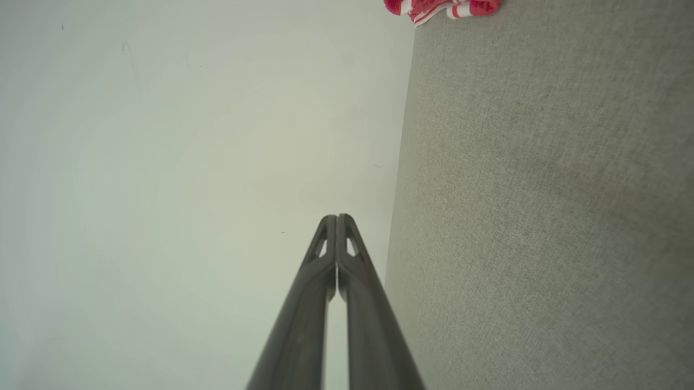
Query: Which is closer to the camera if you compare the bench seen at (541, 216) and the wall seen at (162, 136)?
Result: the bench
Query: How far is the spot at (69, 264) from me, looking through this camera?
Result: 56.4 centimetres
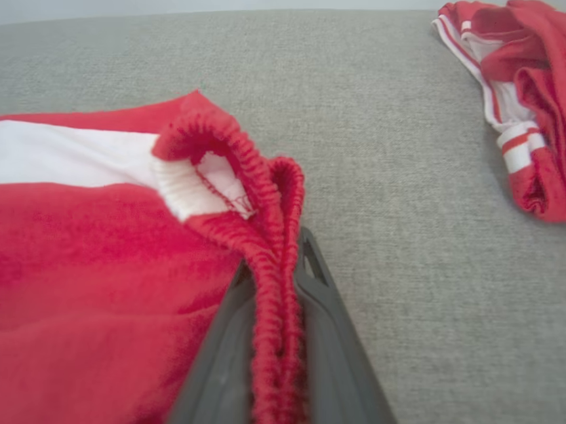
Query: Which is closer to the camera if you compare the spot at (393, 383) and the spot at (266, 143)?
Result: the spot at (393, 383)
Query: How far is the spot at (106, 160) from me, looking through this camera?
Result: 14.2 centimetres
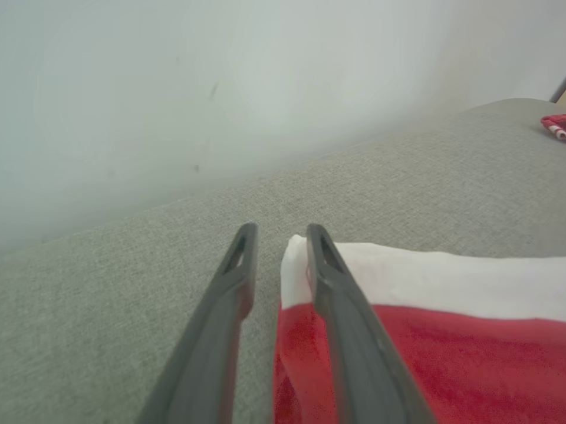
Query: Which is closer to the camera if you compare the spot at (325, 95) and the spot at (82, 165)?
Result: the spot at (82, 165)
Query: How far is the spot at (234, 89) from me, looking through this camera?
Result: 32.4 centimetres
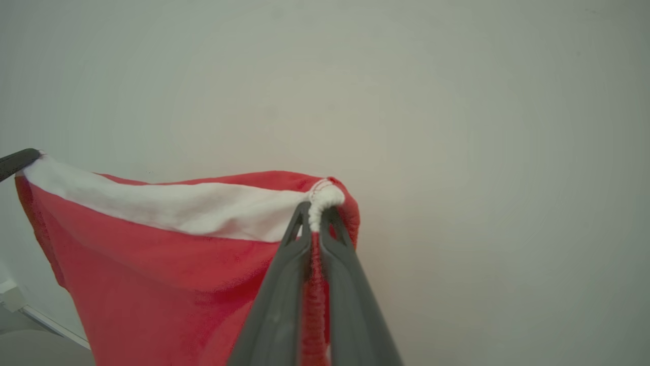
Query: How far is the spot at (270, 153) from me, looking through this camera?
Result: 30.6 centimetres
